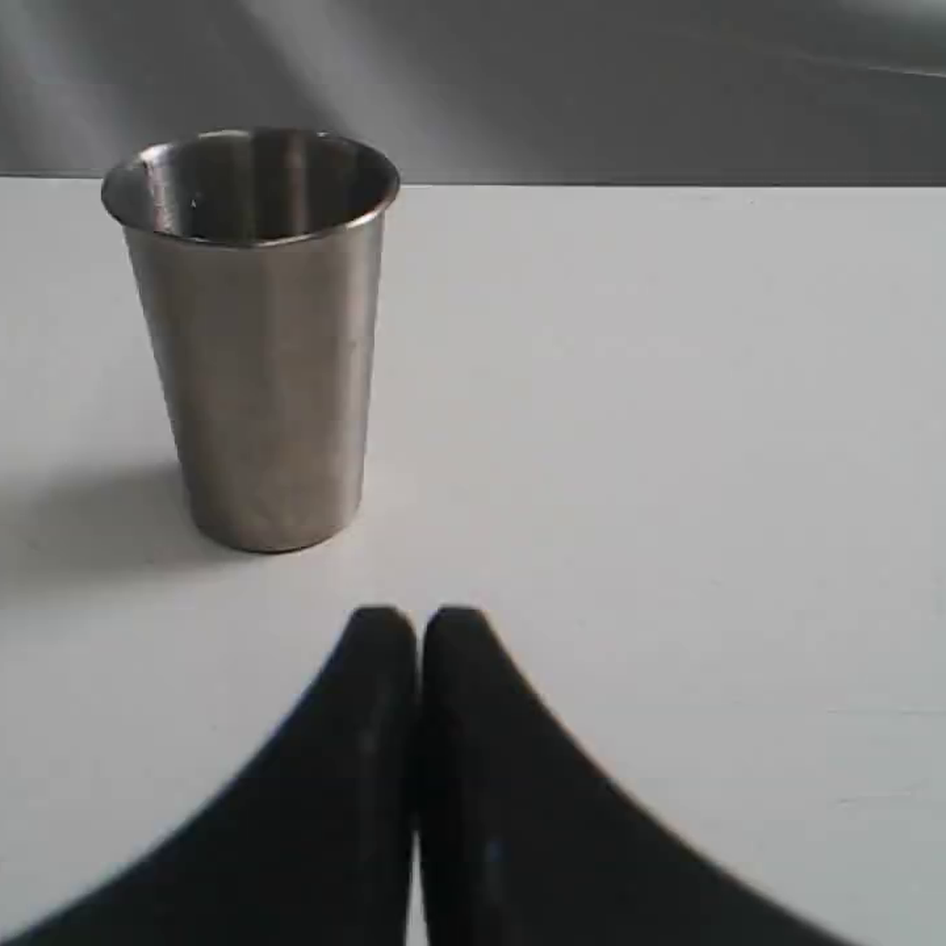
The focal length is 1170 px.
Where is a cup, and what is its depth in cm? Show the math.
Pixel: (245, 208)
Edge pixels: (234, 130), (346, 524)
Span in pixels = sqrt((346 - 234)^2 + (524 - 130)^2) = 410 px
Actual span ≈ 14.0 cm
Distance = focal length * actual span / span in pixels = 1170 * 14.0 / 410 = 40.0 cm
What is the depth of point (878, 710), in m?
0.357
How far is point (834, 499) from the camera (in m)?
0.447
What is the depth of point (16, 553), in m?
0.399
